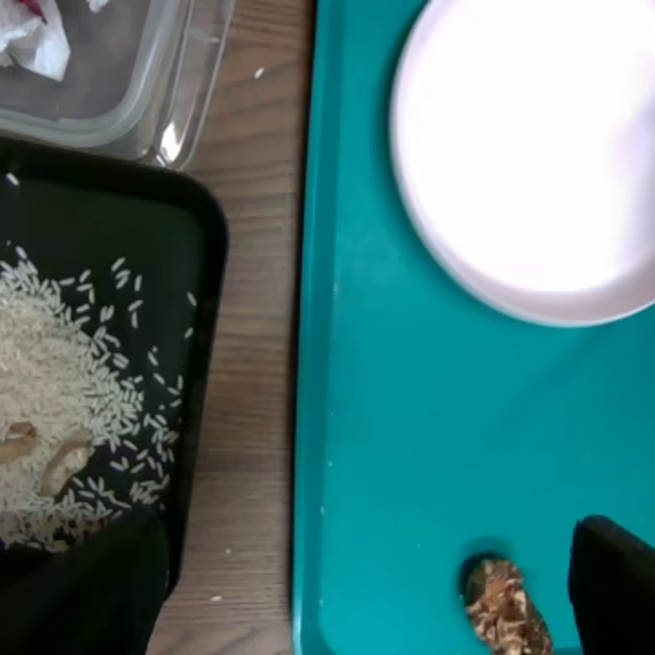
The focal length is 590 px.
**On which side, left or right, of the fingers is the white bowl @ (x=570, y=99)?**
Right

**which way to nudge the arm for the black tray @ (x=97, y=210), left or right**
Left

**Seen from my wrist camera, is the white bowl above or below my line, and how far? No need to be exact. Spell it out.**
Up: five centimetres

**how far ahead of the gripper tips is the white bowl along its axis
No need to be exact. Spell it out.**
Twenty-five centimetres

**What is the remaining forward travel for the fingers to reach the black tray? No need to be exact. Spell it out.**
Eighteen centimetres

